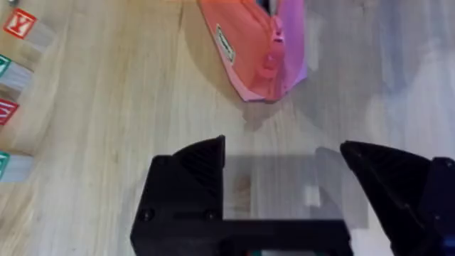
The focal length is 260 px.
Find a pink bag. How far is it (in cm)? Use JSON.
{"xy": [258, 38], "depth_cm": 21.3}
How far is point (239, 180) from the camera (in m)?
0.267
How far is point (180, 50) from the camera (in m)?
0.300
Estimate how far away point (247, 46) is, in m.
0.227
